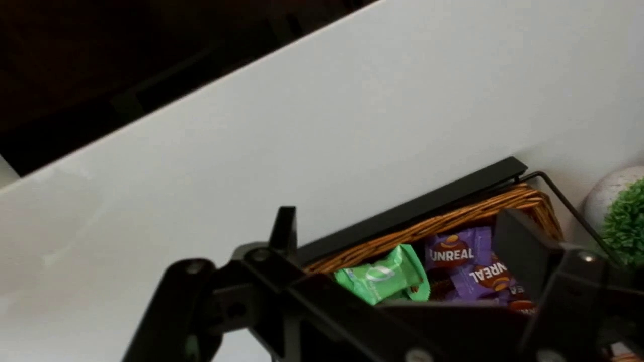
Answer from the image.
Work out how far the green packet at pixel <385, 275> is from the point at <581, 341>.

around 12.0 inches

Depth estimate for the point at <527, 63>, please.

around 13.9 inches

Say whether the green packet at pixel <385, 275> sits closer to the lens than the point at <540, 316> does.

no

